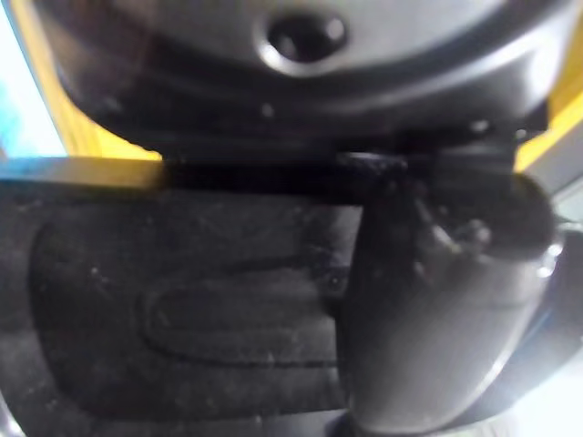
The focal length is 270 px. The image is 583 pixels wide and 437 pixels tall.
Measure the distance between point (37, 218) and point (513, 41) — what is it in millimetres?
151

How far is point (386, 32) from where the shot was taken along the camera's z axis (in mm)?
36

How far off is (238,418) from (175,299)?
52 mm

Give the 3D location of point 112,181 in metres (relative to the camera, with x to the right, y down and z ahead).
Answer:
(-0.047, -0.013, 0.066)

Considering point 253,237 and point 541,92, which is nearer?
point 541,92

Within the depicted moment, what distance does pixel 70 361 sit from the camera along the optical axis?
8.9 cm

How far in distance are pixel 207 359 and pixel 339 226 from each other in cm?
6.0

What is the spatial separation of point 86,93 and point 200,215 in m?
0.034

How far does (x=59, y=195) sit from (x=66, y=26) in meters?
0.065

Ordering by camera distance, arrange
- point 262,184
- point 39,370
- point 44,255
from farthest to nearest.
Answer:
point 44,255 > point 39,370 > point 262,184

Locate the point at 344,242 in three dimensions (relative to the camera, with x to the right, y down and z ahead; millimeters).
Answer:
(10, 2, 69)

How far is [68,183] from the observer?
7.1cm

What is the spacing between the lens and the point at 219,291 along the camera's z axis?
0.255 feet

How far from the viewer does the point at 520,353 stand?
0.310ft

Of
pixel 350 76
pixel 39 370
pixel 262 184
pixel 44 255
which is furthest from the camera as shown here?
pixel 44 255

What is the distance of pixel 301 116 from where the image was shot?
46 millimetres

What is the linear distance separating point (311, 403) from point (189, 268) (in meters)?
0.060

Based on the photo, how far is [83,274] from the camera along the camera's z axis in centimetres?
11.0

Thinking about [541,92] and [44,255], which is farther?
[44,255]

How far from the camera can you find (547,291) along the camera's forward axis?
82 mm

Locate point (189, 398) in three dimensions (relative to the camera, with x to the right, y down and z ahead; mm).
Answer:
(-39, 56, 93)

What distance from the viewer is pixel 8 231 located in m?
0.074

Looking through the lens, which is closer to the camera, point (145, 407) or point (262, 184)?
point (262, 184)
